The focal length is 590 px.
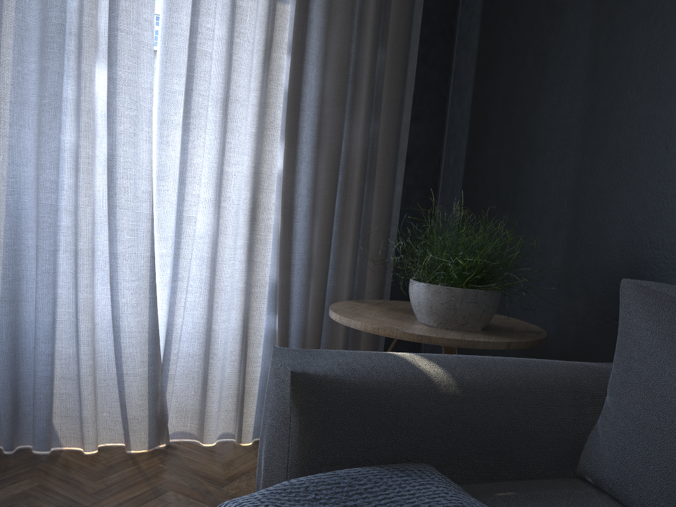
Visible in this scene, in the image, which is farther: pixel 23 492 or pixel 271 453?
pixel 23 492

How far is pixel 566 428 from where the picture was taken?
43.5 inches

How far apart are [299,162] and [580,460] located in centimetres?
139

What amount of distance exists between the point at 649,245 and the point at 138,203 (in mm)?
1528

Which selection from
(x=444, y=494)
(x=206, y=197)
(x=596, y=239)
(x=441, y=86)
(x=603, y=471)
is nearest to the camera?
(x=444, y=494)

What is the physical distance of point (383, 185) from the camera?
2.20 m

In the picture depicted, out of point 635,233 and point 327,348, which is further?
point 327,348

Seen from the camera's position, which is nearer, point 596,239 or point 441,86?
point 596,239

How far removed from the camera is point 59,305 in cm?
192

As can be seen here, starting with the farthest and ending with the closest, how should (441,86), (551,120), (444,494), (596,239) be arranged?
(441,86) → (551,120) → (596,239) → (444,494)

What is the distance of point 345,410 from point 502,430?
299mm

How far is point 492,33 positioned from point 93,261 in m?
1.64

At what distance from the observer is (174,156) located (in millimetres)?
2012

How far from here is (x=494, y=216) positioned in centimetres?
208

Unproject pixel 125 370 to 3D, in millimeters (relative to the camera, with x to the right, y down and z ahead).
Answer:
(-711, 358, 1955)

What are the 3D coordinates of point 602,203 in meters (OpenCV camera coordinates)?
(0.71, -0.16, 1.57)

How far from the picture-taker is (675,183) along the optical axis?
135cm

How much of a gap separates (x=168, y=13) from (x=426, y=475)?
5.63ft

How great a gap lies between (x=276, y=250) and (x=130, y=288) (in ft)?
1.73

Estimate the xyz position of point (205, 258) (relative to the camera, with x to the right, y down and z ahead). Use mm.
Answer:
(-472, -16, 2086)

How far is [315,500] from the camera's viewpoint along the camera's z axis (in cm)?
87

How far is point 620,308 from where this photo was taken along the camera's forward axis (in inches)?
41.4

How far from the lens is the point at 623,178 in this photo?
1.50 m
